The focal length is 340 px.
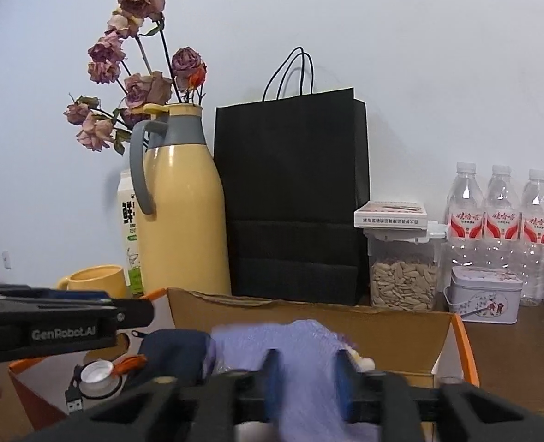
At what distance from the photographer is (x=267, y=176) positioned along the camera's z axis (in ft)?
1.798

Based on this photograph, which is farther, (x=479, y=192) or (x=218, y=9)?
(x=218, y=9)

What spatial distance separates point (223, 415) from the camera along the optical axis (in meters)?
0.068

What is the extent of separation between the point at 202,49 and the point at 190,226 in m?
0.457

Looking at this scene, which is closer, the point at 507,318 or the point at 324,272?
the point at 507,318

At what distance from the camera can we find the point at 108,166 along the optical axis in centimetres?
86.0

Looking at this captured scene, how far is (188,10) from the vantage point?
27.33 inches

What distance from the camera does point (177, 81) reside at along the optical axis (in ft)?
1.690

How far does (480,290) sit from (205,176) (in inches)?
16.23

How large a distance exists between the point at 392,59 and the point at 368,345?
0.484 meters

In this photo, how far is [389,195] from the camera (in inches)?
22.46

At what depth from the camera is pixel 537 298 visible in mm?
434

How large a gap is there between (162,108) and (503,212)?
0.523 meters

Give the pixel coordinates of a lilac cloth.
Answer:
(307,358)

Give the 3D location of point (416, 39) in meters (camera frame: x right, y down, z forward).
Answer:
(0.240, -0.332, 0.508)

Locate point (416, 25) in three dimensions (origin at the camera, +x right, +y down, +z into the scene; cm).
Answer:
(24.1, -36.3, 50.3)

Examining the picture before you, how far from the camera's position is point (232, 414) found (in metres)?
0.070

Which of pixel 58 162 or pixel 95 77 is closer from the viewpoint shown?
pixel 95 77
